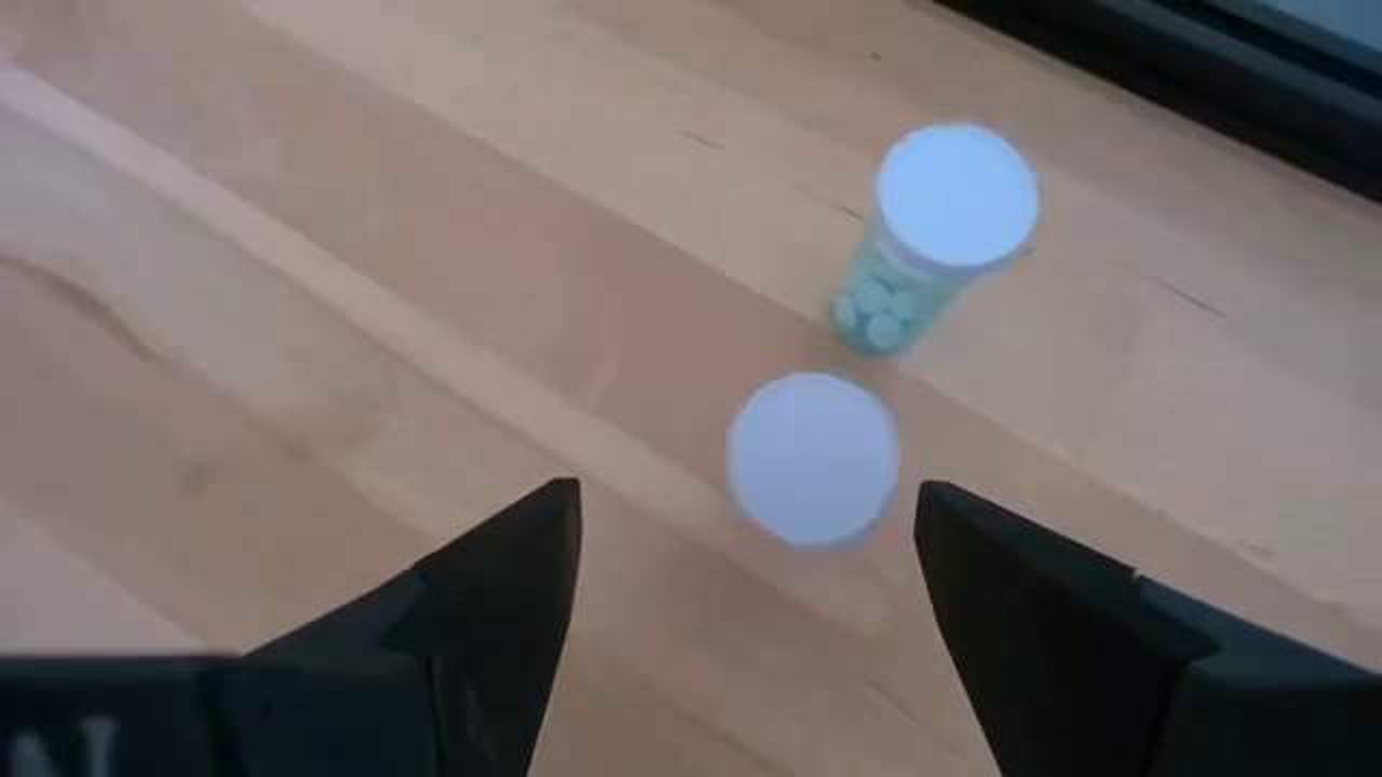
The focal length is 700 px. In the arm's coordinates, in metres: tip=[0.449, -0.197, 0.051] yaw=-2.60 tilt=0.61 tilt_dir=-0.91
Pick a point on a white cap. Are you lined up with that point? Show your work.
White cap: pixel (813, 430)
Going straight down, the gripper lands at: (758, 505)
Offset right in the image ≈ 0.009 m
Offset up in the image ≈ 0.011 m
Image right, in the arm's axes = (cos(yaw), sin(yaw)) = (cos(-2.60), sin(-2.60)) = (-0.857, -0.516)
Image up, in the arm's axes = (-sin(yaw), cos(yaw)) = (0.516, -0.857)
Move = offset right × image right + offset up × image up = 0.009 × (-0.857, -0.516) + 0.011 × (0.516, -0.857) = (-0.002, -0.014) m
New position = tip + move = (0.449, -0.197) + (-0.002, -0.014) = (0.447, -0.211) m
Distance to move = √((-0.002)² + (-0.014)²) = 0.014 m
Lined up (within 0.02 m)? 0.014 < 0.02, so yes
